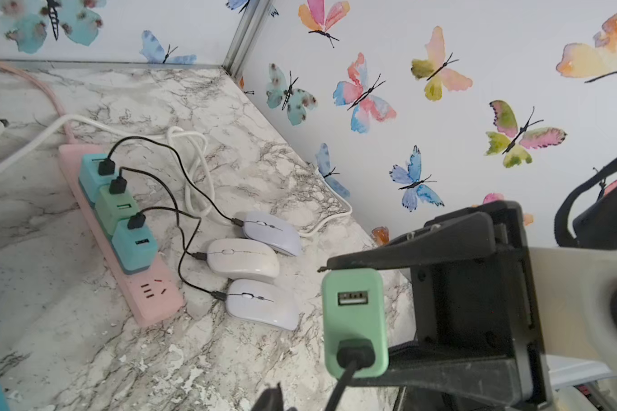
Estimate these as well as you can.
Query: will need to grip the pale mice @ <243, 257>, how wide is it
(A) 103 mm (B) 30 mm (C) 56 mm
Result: C
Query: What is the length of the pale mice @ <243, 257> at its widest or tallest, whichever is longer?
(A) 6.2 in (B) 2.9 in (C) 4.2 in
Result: C
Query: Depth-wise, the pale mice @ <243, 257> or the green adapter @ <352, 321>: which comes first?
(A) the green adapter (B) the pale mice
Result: A
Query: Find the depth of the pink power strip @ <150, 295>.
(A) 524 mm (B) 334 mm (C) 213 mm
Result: B
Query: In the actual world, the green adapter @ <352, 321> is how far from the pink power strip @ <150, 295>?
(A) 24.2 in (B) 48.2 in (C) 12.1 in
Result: C
